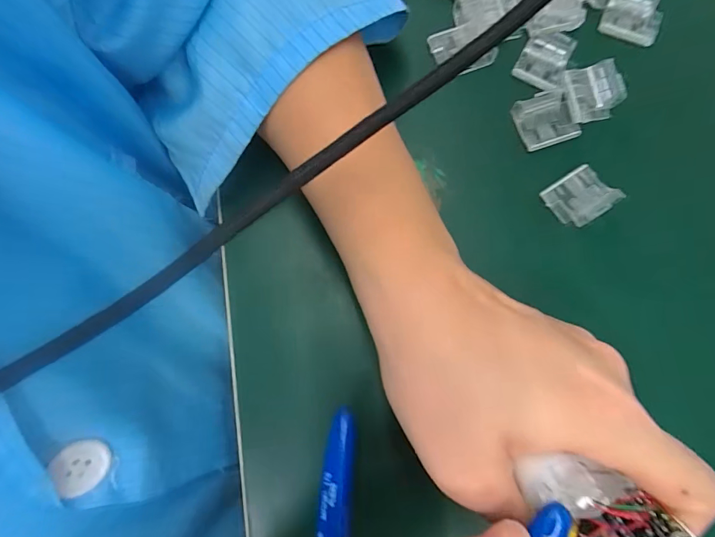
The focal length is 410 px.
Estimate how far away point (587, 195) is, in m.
0.199
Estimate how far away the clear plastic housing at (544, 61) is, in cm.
21.8
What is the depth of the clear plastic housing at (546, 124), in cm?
21.1
